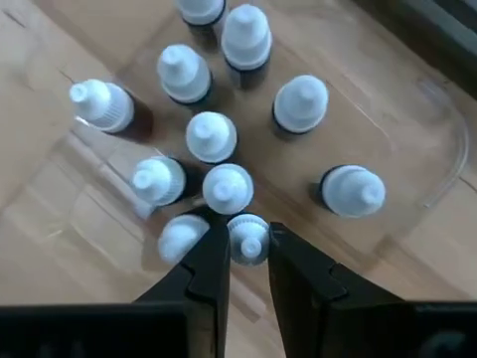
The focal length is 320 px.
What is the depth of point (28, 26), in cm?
15.8
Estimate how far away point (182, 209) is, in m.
0.15
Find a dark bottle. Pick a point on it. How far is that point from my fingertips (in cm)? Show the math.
Where the fingertips would meet: pixel (252, 234), depth ≈ 10.9 cm
Dark bottle: pixel (246, 36), depth ≈ 10.5 cm
Forward = object depth − fingertip depth = 10.5 − 10.9 = -0.4 cm
Right of the fingertips ≈ -0.2 cm
Down from the fingertips ≈ -6.5 cm
Straight-line distance = √(forward² + right² + down²) = √((-0.4)² + (-0.2)² + (-6.5)²) = 6.5 cm
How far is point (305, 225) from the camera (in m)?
0.15
